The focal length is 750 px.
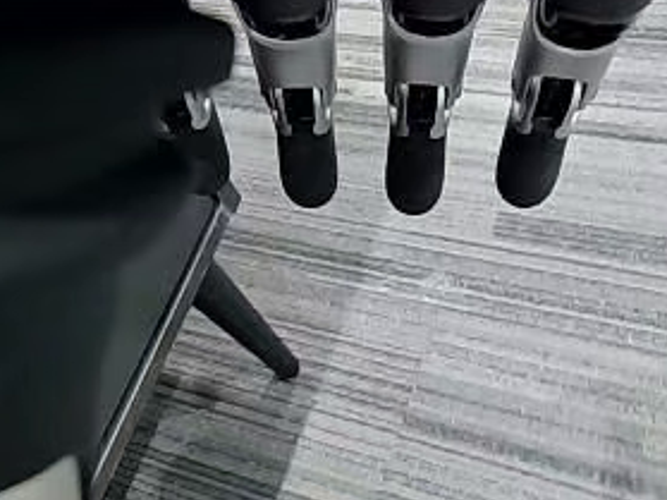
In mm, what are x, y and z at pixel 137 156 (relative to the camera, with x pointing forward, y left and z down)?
(66, 17, -8)

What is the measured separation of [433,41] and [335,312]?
1.862 ft

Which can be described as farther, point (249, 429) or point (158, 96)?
point (249, 429)

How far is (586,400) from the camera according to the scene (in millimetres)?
591

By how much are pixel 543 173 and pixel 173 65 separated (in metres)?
0.134

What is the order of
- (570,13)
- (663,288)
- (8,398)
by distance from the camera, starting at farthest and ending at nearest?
1. (663,288)
2. (570,13)
3. (8,398)

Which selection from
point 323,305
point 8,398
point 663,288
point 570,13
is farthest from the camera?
point 323,305

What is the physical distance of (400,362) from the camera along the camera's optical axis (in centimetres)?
66.0

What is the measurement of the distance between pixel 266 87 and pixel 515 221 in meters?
0.561

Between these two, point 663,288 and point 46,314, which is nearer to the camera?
point 46,314

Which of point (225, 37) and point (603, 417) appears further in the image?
point (603, 417)

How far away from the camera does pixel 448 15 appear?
0.460 feet

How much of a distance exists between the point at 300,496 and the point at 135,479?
0.164 m

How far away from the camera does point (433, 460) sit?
0.603 metres

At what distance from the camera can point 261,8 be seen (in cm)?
14.3

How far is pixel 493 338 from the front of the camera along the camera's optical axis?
0.644 m

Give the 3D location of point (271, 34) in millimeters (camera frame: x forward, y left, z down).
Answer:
(152, 12, -41)

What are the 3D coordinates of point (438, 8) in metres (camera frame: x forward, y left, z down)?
(0.134, -0.018, -0.041)

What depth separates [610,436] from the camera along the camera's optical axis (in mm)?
570

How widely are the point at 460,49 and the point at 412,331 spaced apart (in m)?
0.532

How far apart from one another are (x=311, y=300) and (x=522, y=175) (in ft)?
1.793

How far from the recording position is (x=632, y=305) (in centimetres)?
62.3

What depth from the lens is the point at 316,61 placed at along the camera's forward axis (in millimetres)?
161
